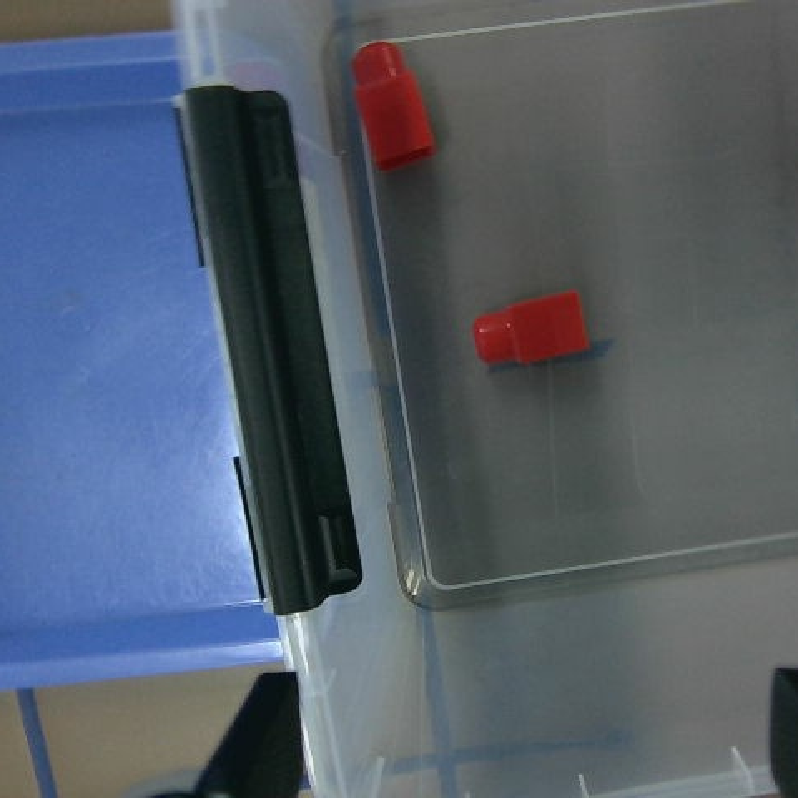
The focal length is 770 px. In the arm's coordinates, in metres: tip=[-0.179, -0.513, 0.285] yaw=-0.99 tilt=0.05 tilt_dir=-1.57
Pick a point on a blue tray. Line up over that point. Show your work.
Blue tray: at (97, 547)
Spot straight below the gripper: (480, 437)
Offset right in the picture ~ -0.220 m
Offset up in the picture ~ -0.059 m
Picture right, in the arm's axes = (cos(yaw), sin(yaw)) = (cos(-0.99), sin(-0.99)) = (0.549, -0.836)
Picture up, in the arm's axes = (-sin(yaw), cos(yaw)) = (0.836, 0.549)
Move = offset right * picture right + offset up * picture up = -0.220 * (0.549, -0.836) + (-0.059) * (0.836, 0.549) = (-0.170, 0.152) m
New position = tip + move = (-0.179, -0.513) + (-0.170, 0.152) = (-0.349, -0.361) m
Length of the move = sqrt((-0.170)**2 + 0.152**2) = 0.228 m
Already lined up (within 0.02 m)? 0.228 >= 0.02, so no
